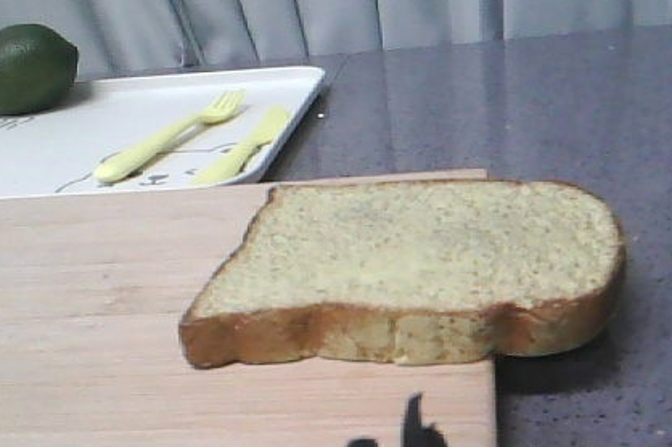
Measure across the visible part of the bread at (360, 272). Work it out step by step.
Physical size ~ 13.8 cm
Edges: (213, 275), (623, 269)
Apparent size = sqrt((623 - 213)**2 + (275 - 269)**2) = 410 px
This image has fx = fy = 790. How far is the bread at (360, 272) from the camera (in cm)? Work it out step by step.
Depth = focal length * physical size / apparent size = 790 * 13.8 / 410 = 26.6 cm
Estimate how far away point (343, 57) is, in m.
0.723
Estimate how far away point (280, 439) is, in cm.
22.1
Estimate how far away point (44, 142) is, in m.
0.553
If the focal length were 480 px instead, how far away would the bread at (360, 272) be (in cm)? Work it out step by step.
Depth = focal length * physical size / apparent size = 480 * 13.8 / 410 = 16.2 cm
